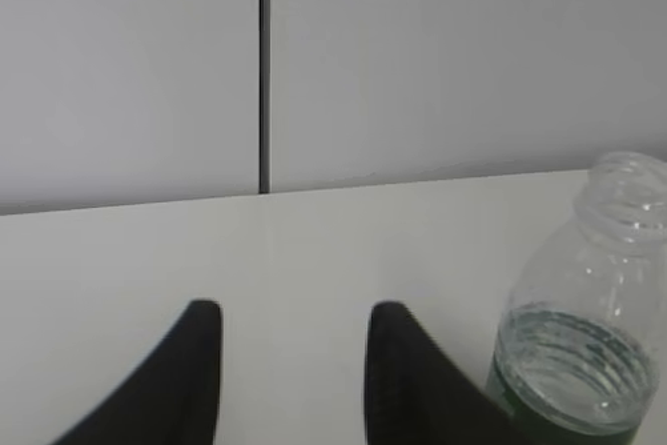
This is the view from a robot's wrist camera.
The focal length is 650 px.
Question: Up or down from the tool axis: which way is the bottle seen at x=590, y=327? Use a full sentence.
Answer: To aim directly at the bottle seen at x=590, y=327, the end effector must shift, in its own frame, down.

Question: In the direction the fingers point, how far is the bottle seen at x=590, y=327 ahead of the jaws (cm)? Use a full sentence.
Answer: The gripper's remaining advance to be level with the bottle seen at x=590, y=327 is 10.0 centimetres.

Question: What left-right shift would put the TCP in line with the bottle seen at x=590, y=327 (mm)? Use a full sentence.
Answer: The lateral shift required before the jaws line up with the bottle seen at x=590, y=327 is 106 millimetres right.

